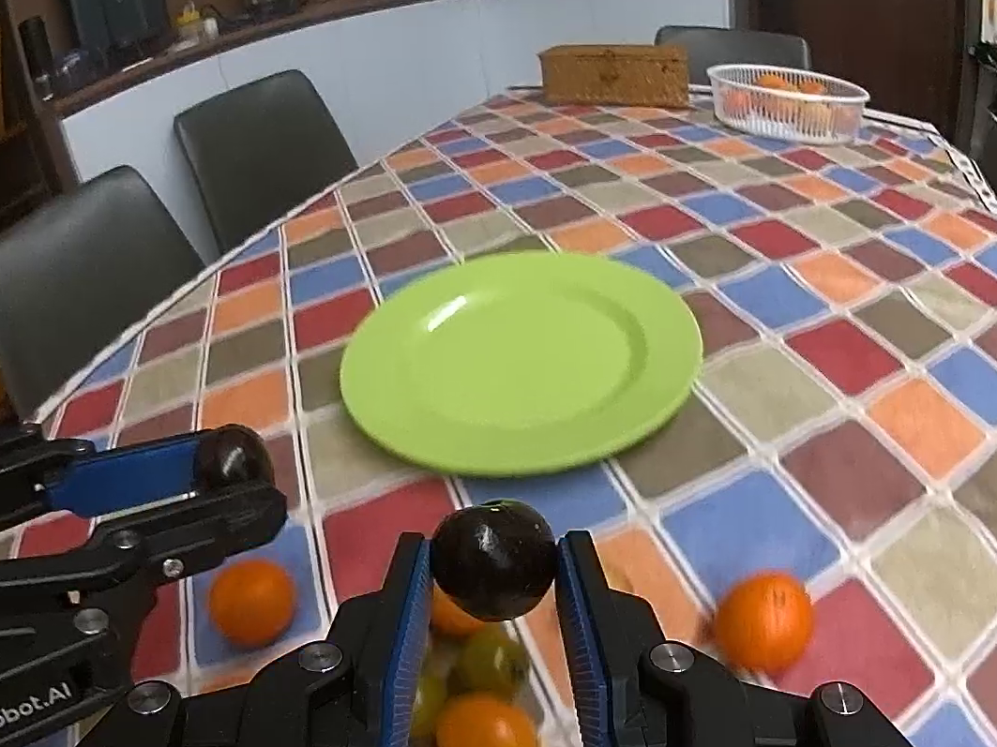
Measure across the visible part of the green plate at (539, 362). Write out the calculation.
Real size ≈ 21.5 cm
Opposite edges: (341, 363), (700, 363)
Size in pixels = 700 - 341 = 359 px
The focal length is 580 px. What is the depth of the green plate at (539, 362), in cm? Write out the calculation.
Distance from the camera = focal length * real size / size in pixels = 580 * 21.5 / 359 = 34.7 cm
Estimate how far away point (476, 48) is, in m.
1.80
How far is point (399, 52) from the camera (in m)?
1.45
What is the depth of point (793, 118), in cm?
69.3
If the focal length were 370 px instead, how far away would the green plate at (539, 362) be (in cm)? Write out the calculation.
Distance from the camera = focal length * real size / size in pixels = 370 * 21.5 / 359 = 22.2 cm
